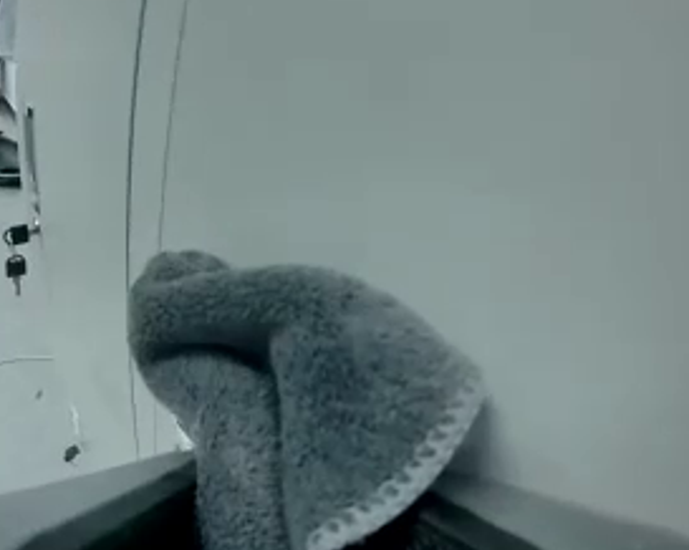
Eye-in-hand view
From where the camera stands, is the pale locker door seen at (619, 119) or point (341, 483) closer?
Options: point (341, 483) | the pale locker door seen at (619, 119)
the pale locker door seen at (619, 119)
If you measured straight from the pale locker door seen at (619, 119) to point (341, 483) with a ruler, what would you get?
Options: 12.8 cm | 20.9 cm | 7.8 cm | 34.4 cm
7.8 cm
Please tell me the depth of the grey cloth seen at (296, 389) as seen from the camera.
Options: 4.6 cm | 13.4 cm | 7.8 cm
7.8 cm
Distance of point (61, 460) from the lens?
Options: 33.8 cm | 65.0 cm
65.0 cm
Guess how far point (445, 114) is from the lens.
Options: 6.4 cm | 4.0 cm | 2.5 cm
6.4 cm
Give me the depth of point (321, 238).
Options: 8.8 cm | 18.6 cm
8.8 cm
